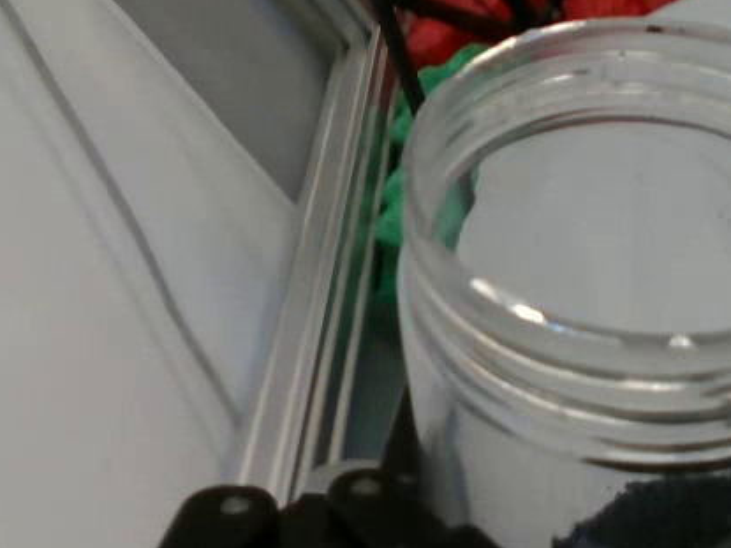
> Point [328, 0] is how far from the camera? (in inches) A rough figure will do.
47 inches.
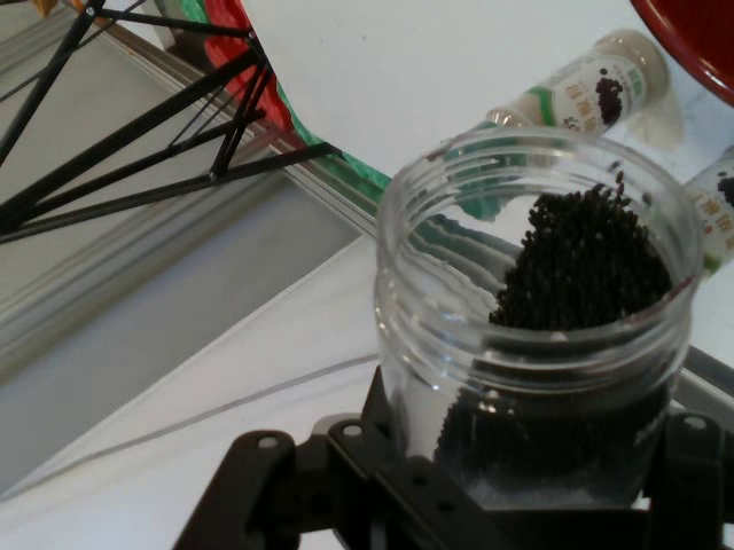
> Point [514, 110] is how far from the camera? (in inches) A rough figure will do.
12 inches.
